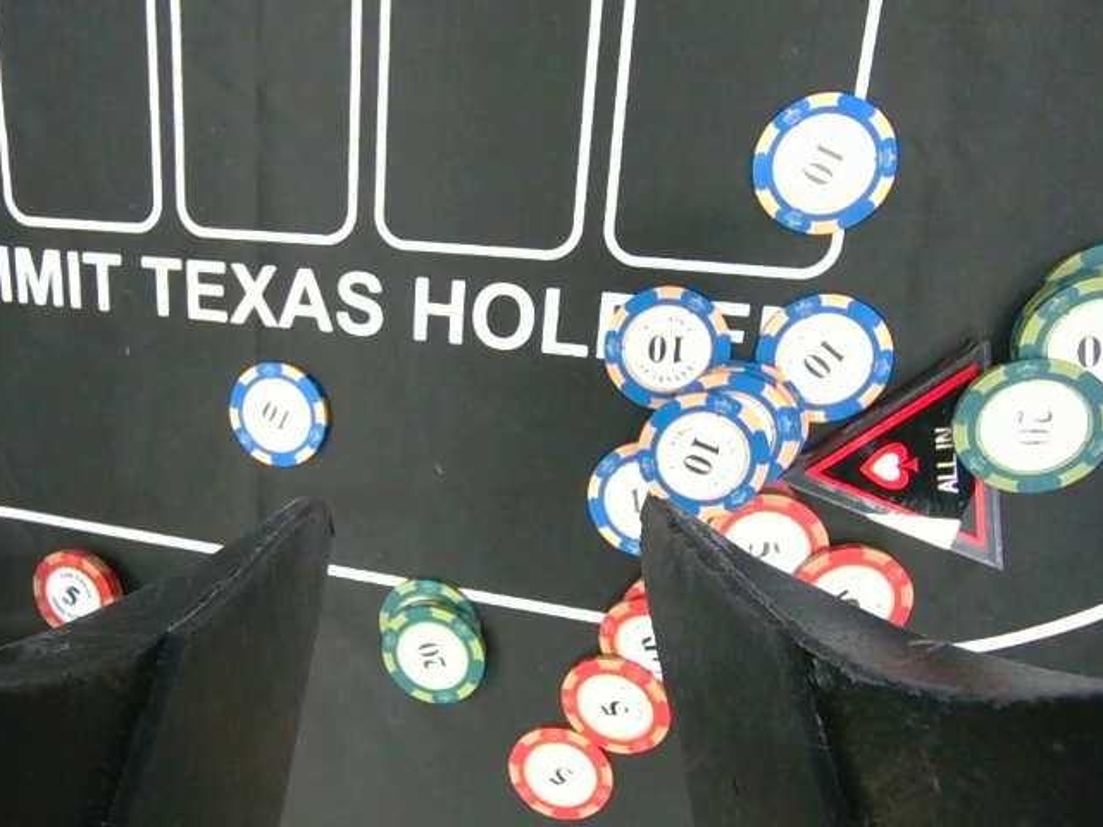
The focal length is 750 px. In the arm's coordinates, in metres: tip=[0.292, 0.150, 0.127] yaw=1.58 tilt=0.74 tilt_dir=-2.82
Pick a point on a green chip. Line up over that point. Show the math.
Green chip: pixel (1034, 426)
Spot straight below the gripper: (571, 461)
Offset right in the picture ≈ 0.133 m
Offset up in the picture ≈ 0.018 m
Picture right, in the arm's axes = (cos(yaw), sin(yaw)) = (cos(1.58), sin(1.58)) = (-0.009, 1.000)
Picture up, in the arm's axes = (-sin(yaw), cos(yaw)) = (-1.000, -0.009)
Move = offset right × picture right + offset up × picture up = 0.133 × (-0.009, 1.000) + 0.018 × (-1.000, -0.009) = (-0.019, 0.133) m
Goal = tip + move = (0.292, 0.150) + (-0.019, 0.133) = (0.273, 0.283) m
Distance to move = √((-0.019)² + 0.133²) = 0.134 m
Lined up to begin with (within 0.02 m)? 0.134 ≥ 0.02, so no
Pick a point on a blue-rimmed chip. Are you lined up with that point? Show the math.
Blue-rimmed chip: pixel (278, 400)
Spot straight below the gripper: (571, 461)
Offset right in the picture ≈ -0.109 m
Offset up in the picture ≈ 0.020 m
Picture right, in the arm's axes = (cos(yaw), sin(yaw)) = (cos(1.58), sin(1.58)) = (-0.009, 1.000)
Picture up, in the arm's axes = (-sin(yaw), cos(yaw)) = (-1.000, -0.009)
Move = offset right × picture right + offset up × picture up = -0.109 × (-0.009, 1.000) + 0.020 × (-1.000, -0.009) = (-0.019, -0.109) m
Goal = tip + move = (0.292, 0.150) + (-0.019, -0.109) = (0.273, 0.041) m
Distance to move = √((-0.019)² + (-0.109)²) = 0.111 m
Lined up (within 0.02 m)? 0.111 ≥ 0.02, so no
